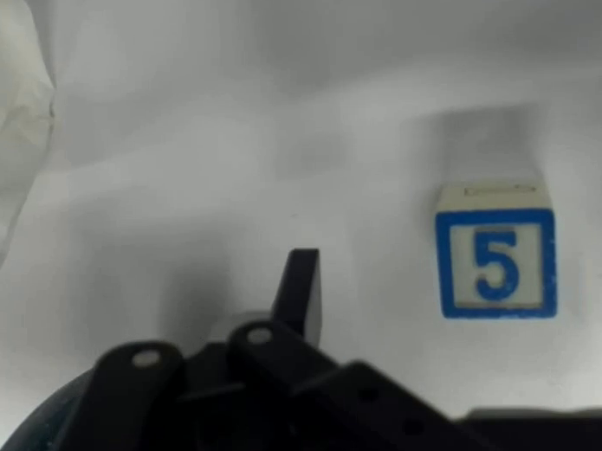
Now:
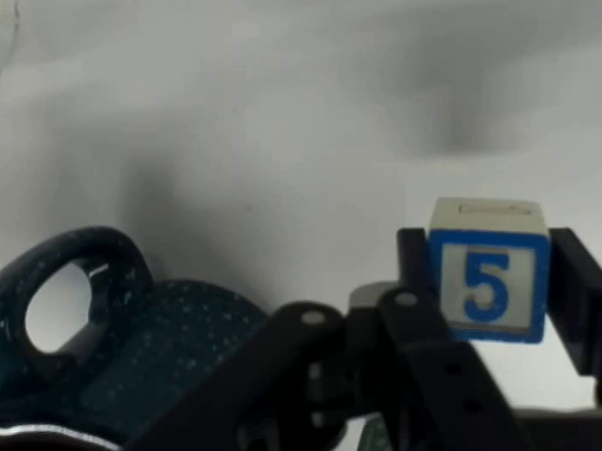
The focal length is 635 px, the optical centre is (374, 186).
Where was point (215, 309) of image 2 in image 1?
hidden
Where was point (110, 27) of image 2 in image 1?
[154, 124]
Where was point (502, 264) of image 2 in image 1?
moved
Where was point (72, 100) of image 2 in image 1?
[111, 206]
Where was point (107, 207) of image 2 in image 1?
[149, 320]
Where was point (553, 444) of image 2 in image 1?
on the gripper
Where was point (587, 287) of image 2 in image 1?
on the gripper
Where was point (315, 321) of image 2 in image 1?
on the gripper
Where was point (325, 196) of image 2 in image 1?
[401, 309]
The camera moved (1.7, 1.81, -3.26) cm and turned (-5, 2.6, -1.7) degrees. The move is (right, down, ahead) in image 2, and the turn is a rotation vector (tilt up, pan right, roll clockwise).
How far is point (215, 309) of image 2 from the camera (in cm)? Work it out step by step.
In image 1: hidden, so can't triangulate
Depth ~ 24.3 cm
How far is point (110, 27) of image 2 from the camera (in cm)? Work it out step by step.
In image 1: (154, 124)
Lens distortion: small
Without the rotation = (154, 124) rotated by (5, -2.6, 1.7) degrees = (121, 59)
Disparity in y = 59 - 27 = 32 px
Pixels from centre = 59 - 186 = -127 px
Depth = (focal length * move down - pixels from centre * move ahead) / disparity = (635 * 1.81 - (-127) * (-3.26)) / 32 = (1149.35 - 414.02) / 32 = 735.33 / 32 = 23.0 cm
